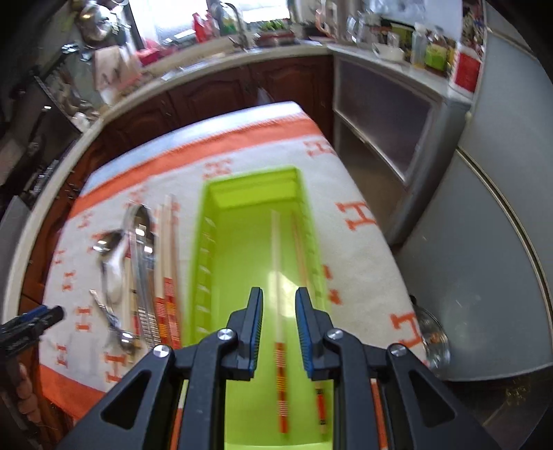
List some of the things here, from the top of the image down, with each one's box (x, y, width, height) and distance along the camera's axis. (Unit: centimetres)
green plastic tray: [183, 168, 149, 282]; 23.4 cm
wooden chopstick: [162, 195, 19, 154]; 25.4 cm
wooden chopstick: [171, 195, 13, 151]; 19.4 cm
wooden chopstick: [154, 204, 16, 141]; 20.1 cm
wooden chopstick: [271, 210, 17, 223]; 17.5 cm
wooden chopstick: [292, 212, 35, 222]; 14.3 cm
metal spoon: [93, 229, 30, 81]; 27.5 cm
wooden chopstick: [120, 249, 13, 82]; 20.6 cm
metal spoon: [89, 289, 49, 65]; 19.0 cm

